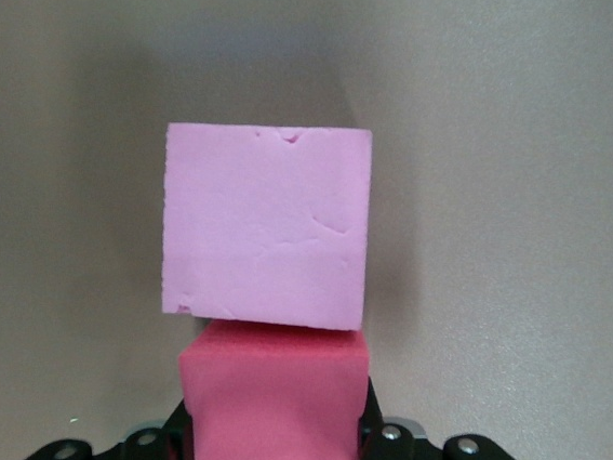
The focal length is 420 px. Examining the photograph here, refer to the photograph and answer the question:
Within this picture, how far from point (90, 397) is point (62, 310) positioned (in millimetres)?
46

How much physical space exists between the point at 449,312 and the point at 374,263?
3.8cm

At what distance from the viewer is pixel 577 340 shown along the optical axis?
168 mm

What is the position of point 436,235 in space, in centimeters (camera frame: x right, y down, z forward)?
(5.5, 0.2, 17.7)

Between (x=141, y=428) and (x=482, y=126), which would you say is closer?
(x=141, y=428)

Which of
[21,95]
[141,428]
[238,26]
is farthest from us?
[21,95]

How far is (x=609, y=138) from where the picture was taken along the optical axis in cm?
16.4

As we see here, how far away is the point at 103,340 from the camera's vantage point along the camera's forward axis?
206 mm

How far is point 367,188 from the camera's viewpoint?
4.82 inches

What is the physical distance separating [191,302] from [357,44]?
12.7cm

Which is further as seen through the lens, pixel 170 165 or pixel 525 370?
pixel 525 370

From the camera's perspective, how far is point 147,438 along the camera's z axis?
0.112m

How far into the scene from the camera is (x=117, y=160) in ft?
0.661

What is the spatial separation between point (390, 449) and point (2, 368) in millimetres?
213

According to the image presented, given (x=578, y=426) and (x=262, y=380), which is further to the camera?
(x=578, y=426)

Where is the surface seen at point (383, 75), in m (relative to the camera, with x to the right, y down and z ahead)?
(0.033, -0.066, 0.179)

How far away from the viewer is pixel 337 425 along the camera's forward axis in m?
0.123

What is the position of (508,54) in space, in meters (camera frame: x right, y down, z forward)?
(0.082, -0.071, 0.170)

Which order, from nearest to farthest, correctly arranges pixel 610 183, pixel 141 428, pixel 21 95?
pixel 141 428 < pixel 610 183 < pixel 21 95

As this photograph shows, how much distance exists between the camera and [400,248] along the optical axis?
0.591 feet

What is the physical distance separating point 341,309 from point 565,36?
0.469ft

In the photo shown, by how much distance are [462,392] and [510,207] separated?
81mm

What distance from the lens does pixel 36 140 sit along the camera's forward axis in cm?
20.9
